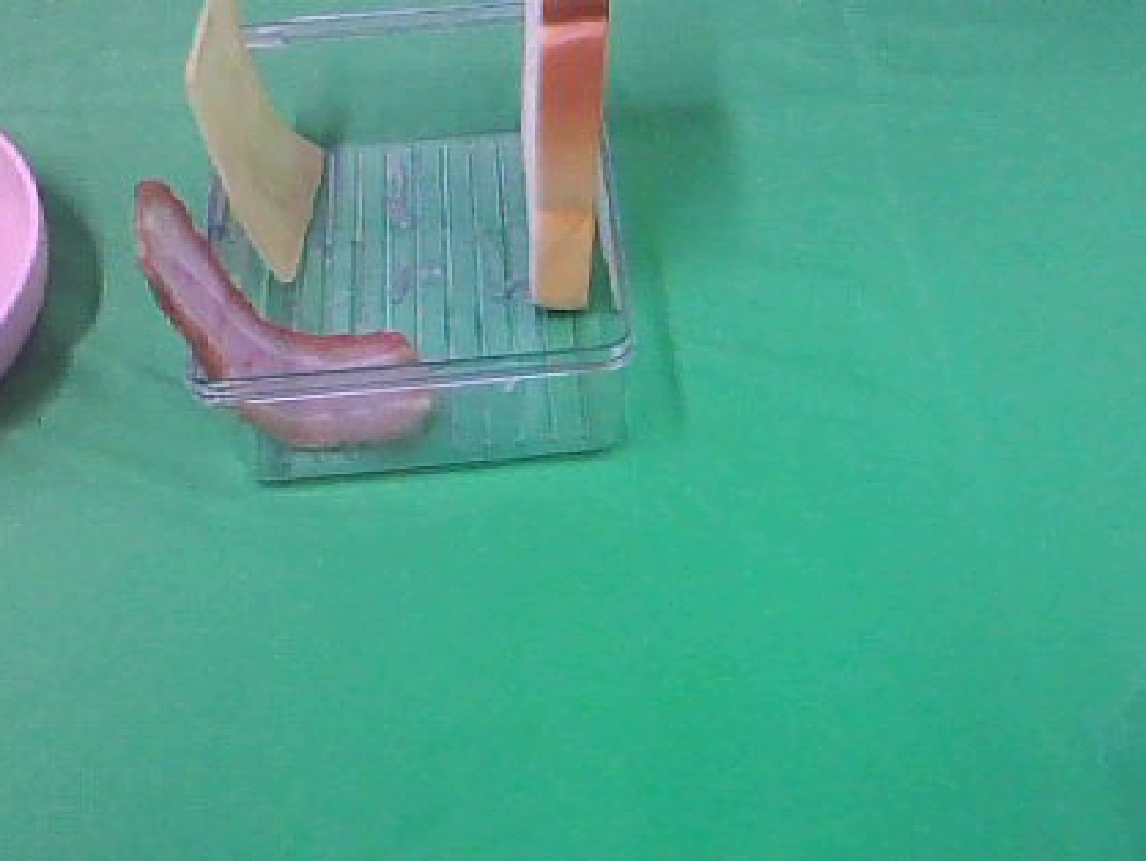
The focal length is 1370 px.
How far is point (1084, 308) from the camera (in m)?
0.475
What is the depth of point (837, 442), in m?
0.443
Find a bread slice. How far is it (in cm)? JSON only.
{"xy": [555, 143], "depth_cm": 42.7}
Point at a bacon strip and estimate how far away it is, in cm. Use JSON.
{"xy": [231, 341], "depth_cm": 41.8}
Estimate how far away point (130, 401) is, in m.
0.462
